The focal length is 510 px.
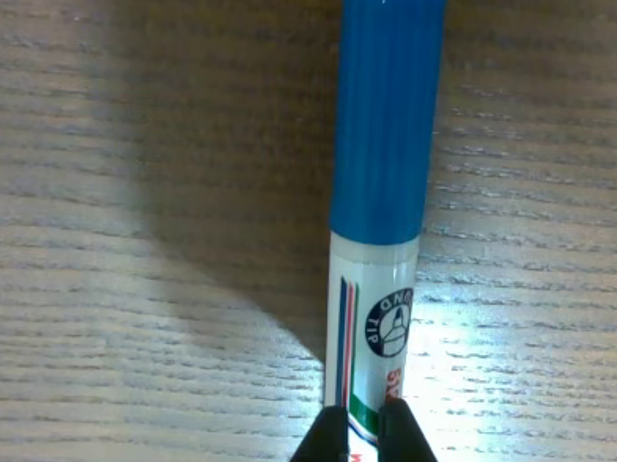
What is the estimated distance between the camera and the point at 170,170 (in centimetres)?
9.3

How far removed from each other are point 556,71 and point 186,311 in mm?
80

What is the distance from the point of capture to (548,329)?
100 mm

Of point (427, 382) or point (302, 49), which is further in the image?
point (427, 382)

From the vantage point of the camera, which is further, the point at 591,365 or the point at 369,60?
the point at 591,365

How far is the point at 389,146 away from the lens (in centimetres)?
7.1

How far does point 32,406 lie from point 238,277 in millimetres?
58

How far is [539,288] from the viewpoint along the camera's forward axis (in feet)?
0.317

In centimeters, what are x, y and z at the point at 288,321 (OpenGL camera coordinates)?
(-0.4, -1.8, -10.2)

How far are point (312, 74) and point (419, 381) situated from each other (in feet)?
0.216

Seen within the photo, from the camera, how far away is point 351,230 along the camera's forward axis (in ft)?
0.252

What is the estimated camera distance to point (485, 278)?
0.097m

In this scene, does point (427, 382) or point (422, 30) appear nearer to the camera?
point (422, 30)

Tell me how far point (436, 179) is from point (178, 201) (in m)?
0.046

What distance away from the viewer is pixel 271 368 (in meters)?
0.107

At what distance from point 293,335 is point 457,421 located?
0.043 m

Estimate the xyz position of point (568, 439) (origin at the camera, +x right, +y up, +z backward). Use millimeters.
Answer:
(60, -48, -111)

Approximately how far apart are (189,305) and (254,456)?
0.042m

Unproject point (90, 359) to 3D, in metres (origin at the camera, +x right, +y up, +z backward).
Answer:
(-0.045, -0.027, -0.109)

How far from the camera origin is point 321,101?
8.5 cm

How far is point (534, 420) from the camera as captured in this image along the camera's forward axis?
109 millimetres
